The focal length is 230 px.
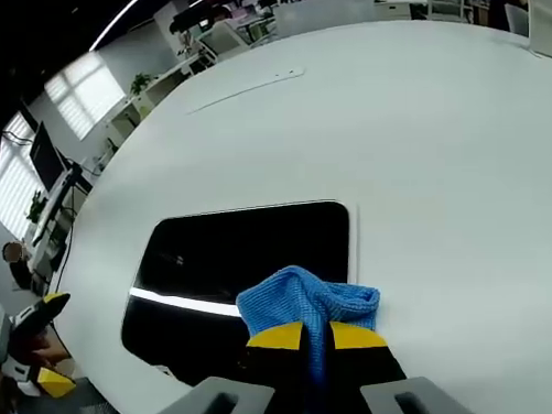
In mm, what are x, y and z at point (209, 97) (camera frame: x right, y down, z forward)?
(-182, -291, 553)

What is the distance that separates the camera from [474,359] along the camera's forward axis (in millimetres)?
74

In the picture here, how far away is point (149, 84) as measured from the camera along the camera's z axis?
323.1 cm

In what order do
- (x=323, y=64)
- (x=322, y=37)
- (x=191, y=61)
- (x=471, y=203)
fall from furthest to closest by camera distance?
(x=191, y=61), (x=322, y=37), (x=323, y=64), (x=471, y=203)

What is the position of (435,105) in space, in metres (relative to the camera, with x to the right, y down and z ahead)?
(0.193, -0.132, 0.218)

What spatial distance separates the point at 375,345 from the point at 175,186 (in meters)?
0.313

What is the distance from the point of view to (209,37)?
1.623m

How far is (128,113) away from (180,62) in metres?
1.378

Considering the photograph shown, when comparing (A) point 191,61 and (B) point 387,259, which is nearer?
(B) point 387,259

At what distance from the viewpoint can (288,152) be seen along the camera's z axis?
0.253 m

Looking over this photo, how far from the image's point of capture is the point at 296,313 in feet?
0.352

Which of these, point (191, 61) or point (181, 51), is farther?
point (181, 51)

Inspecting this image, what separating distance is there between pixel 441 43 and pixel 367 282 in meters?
0.616

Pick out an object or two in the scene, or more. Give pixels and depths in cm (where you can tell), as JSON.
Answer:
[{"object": "mirror", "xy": [236, 260]}, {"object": "blue cloth", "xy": [307, 302], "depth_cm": 10.7}]

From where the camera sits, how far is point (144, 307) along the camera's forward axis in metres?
0.191

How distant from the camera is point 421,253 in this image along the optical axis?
13.0cm

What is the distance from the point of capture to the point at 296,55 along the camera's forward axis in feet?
1.749

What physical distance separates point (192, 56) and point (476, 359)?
4.198 m
